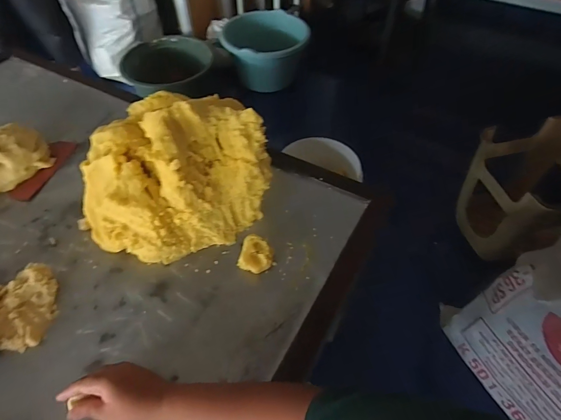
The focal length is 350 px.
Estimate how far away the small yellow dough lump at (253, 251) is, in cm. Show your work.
Edges: (255, 234), (255, 273)
Actual size ≈ 7.0 cm
Apparent size = 273 - 234 = 39 px
Depth = focal length × actual size / apparent size = 350 × 7.0 / 39 = 62.8 cm
